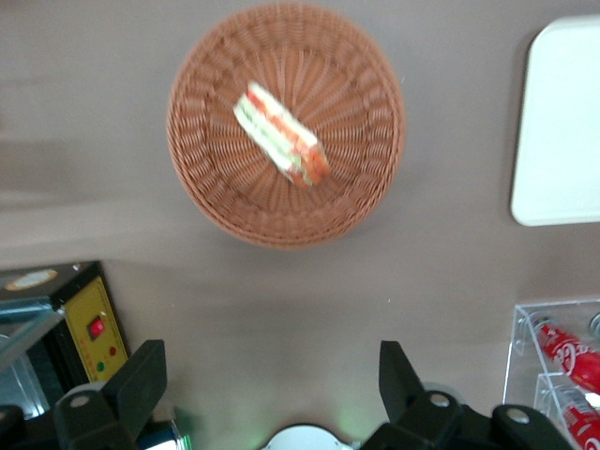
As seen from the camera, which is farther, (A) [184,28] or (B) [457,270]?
(B) [457,270]

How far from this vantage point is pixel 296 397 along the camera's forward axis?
2.112 ft

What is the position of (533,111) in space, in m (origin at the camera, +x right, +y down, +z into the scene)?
(0.310, -0.159, 0.484)

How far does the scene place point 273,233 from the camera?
49.2cm

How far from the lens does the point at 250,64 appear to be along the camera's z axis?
0.460 meters

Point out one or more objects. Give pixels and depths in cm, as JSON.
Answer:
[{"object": "sandwich", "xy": [281, 134], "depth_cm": 39.5}, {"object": "basket", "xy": [202, 150], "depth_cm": 48.7}]

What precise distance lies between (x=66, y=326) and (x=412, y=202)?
1.626 ft

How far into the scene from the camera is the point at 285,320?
594 millimetres

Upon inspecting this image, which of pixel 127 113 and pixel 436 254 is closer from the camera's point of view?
pixel 127 113

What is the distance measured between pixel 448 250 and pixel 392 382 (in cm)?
46.9

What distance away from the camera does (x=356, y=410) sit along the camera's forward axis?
0.652m

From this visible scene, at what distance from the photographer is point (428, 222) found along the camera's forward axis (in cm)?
53.8

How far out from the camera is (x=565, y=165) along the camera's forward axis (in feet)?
1.665

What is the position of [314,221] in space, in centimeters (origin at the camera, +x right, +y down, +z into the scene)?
(1.6, -1.1, 50.3)

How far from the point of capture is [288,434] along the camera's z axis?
0.644m

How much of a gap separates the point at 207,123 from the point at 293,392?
470 mm

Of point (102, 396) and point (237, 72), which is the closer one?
point (102, 396)

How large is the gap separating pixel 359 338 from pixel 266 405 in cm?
21.3
